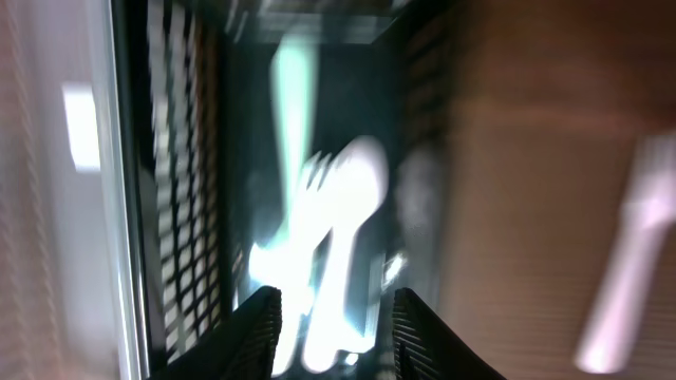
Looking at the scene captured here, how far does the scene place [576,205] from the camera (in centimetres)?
21.2

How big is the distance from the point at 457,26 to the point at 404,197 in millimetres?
104

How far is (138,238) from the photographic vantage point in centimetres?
13.8

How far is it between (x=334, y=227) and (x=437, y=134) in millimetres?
85

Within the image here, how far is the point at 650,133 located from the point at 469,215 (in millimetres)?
113

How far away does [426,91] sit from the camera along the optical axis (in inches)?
7.95

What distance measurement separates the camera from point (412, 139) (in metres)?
0.21

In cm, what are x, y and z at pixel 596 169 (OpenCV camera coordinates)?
(15.9, -1.2, 20.6)

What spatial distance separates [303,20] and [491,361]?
0.25 metres

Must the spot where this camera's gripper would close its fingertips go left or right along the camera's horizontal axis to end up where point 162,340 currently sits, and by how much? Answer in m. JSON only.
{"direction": "left", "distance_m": 0.079}

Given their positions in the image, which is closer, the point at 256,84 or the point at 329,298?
the point at 256,84

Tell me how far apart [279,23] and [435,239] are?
161 millimetres

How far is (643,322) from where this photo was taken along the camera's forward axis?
8.83 inches

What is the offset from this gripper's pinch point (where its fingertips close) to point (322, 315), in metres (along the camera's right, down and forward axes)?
(-0.008, 0.050, 0.135)

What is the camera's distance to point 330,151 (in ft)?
0.68

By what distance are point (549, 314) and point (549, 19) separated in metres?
0.18

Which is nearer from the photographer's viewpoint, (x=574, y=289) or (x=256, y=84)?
(x=256, y=84)

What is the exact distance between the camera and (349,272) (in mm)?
223

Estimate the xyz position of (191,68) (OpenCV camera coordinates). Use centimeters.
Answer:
(-7.1, -6.0, 17.0)

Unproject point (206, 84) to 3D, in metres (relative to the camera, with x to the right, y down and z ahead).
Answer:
(-0.070, -0.056, 0.185)

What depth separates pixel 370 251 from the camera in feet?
0.72

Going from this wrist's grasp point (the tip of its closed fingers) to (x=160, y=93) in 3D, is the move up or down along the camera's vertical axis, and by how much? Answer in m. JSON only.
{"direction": "up", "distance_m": 0.076}

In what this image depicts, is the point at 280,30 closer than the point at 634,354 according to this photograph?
Yes

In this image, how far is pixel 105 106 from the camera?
0.22 meters

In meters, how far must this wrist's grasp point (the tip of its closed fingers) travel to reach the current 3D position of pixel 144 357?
0.10
